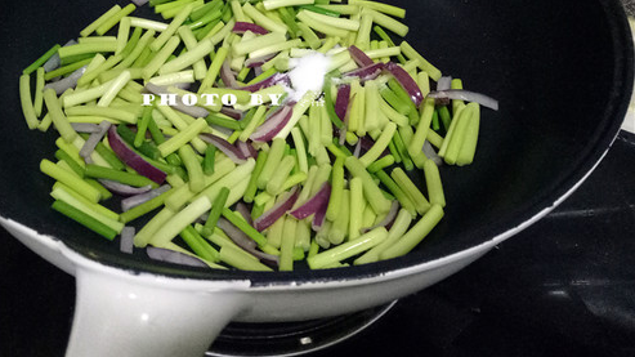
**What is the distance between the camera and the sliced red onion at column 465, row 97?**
41.7 centimeters.

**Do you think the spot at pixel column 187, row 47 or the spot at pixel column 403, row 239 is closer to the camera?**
The spot at pixel column 403, row 239.

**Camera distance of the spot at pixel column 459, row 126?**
40.6 centimeters.

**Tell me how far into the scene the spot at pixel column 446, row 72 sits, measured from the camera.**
43.9 centimeters.

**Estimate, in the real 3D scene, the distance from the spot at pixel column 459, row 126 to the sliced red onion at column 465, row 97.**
1.6 centimeters.

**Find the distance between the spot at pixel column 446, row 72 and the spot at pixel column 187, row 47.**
11.2 centimeters.

